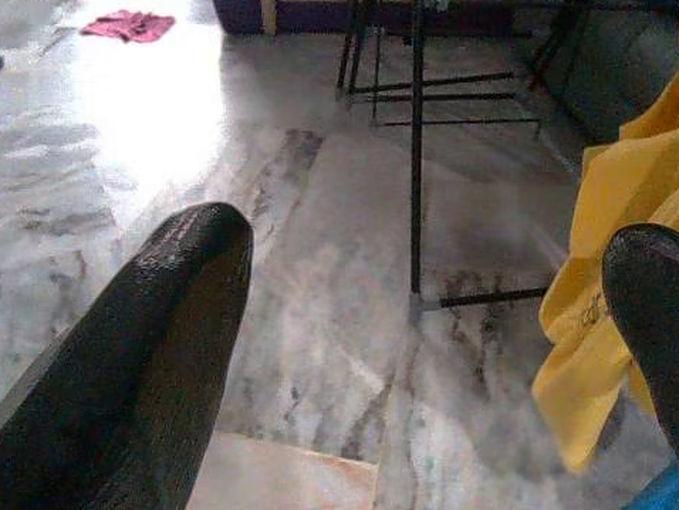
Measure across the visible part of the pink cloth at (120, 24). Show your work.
Physical size: about 23.4 cm
Edge pixels: (93, 22), (167, 30)
Size in pixels = sqrt((167 - 93)^2 + (30 - 22)^2) = 74 px
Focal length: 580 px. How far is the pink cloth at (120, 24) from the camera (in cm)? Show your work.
Depth = focal length * physical size / size in pixels = 580 * 23.4 / 74 = 183.4 cm
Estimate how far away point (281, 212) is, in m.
1.226
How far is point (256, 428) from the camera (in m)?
0.858
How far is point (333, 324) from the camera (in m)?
1.014
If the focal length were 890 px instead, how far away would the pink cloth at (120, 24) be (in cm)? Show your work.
Depth = focal length * physical size / size in pixels = 890 * 23.4 / 74 = 281.4 cm
